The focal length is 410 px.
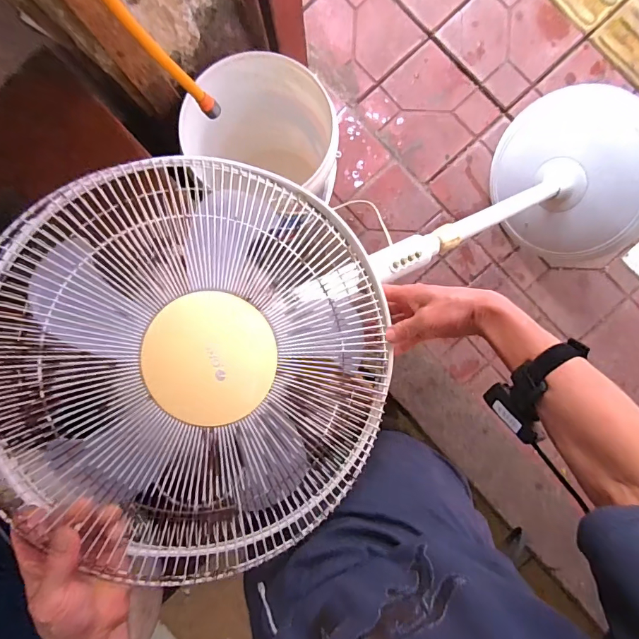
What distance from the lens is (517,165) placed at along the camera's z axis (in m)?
1.019

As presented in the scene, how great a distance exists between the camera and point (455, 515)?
1.519 ft

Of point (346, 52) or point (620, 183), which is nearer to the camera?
point (620, 183)

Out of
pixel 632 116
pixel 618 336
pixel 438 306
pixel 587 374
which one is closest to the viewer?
pixel 587 374

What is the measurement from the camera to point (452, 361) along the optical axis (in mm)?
1129

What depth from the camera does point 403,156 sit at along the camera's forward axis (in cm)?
113.8

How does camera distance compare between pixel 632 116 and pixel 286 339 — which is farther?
pixel 632 116

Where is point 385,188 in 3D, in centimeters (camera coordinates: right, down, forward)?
(17.9, -35.5, 113.5)

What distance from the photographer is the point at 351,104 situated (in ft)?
3.751

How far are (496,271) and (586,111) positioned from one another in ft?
1.295

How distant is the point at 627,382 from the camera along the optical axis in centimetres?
110.5

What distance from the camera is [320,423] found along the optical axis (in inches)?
16.72

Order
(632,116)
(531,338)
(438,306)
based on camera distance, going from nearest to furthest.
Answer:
(531,338)
(438,306)
(632,116)

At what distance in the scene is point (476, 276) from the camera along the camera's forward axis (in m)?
1.120

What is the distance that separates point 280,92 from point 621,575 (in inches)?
37.58

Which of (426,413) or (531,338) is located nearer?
(531,338)

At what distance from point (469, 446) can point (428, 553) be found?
827mm

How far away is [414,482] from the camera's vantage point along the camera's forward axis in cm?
49.7

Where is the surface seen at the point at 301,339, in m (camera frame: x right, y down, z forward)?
(-0.019, 0.021, 0.424)

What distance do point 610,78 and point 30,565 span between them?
1.525m

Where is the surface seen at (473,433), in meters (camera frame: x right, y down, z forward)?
(0.408, 0.303, 1.106)

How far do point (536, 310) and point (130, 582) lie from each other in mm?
1088

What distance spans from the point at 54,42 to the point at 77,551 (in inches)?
30.51
